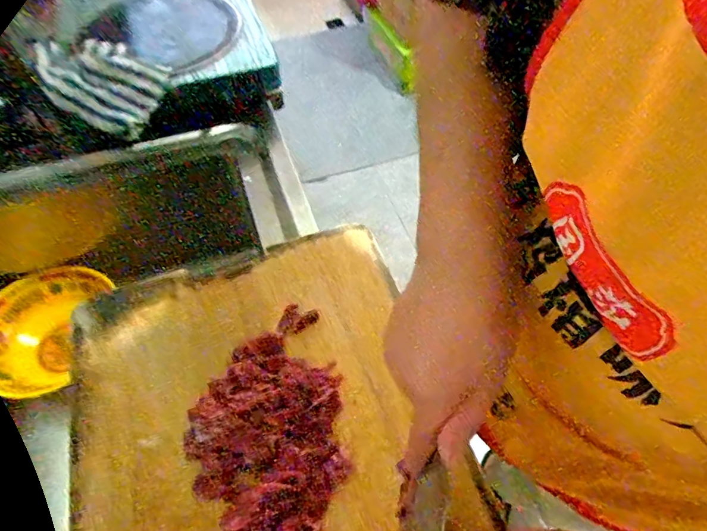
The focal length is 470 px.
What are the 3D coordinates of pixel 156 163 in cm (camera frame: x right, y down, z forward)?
(-26.8, -13.9, 63.2)

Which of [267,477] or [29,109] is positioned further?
[29,109]

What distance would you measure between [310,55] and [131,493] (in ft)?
1.974

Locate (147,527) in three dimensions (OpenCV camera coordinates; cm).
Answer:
(-16.0, 20.4, 36.2)

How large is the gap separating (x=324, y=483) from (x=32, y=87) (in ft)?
1.769

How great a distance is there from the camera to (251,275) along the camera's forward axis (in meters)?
0.472

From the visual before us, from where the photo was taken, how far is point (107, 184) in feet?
2.063

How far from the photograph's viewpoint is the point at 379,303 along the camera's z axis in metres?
0.459

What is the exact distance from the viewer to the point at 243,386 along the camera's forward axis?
1.308 ft

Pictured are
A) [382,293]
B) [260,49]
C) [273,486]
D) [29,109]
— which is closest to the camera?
[273,486]

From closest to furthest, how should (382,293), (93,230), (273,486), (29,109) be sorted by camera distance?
1. (273,486)
2. (382,293)
3. (29,109)
4. (93,230)

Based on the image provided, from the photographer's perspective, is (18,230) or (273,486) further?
(18,230)

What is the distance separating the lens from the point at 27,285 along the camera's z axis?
2.196 ft

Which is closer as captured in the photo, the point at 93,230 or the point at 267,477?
the point at 267,477

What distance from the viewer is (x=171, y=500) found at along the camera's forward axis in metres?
0.369

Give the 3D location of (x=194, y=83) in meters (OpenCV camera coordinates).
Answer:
(-0.200, -0.229, 0.584)

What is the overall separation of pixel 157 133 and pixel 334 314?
0.342m

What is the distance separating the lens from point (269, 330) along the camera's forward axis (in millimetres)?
438

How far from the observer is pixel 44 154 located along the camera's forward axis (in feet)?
1.843

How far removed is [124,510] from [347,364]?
8.35 inches

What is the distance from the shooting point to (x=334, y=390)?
0.409 m

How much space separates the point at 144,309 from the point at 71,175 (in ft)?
0.841

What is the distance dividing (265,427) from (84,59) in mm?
473
